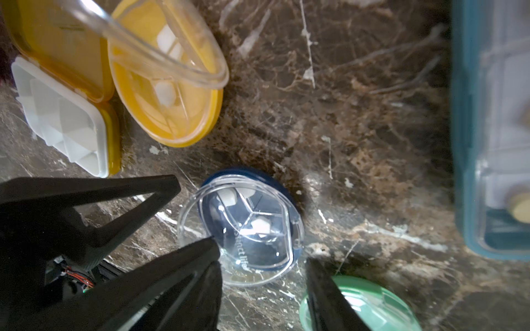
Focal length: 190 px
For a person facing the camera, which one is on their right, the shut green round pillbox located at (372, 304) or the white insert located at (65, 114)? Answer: The white insert.
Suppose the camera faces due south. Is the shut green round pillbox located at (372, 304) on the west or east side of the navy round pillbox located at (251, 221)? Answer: West.
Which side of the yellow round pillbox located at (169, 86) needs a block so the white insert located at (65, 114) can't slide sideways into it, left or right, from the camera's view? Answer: Left.
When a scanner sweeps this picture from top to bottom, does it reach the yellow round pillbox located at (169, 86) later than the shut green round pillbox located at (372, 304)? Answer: No.
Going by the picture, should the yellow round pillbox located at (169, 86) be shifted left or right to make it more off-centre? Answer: Left.
